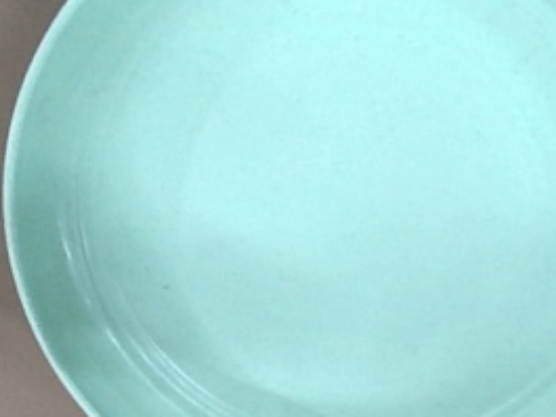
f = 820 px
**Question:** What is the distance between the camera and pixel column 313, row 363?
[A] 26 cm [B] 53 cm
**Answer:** A

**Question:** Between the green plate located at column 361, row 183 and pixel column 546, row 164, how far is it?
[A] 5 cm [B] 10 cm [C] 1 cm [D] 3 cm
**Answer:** A

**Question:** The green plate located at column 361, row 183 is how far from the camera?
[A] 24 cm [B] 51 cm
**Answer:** A

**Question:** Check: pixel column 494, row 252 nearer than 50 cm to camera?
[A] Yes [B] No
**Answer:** A

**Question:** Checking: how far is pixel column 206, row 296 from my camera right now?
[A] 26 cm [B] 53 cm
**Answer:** A

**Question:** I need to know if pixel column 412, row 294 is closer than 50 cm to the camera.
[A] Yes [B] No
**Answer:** A

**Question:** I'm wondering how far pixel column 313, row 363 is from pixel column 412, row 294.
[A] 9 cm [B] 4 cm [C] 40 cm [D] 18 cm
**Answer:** B

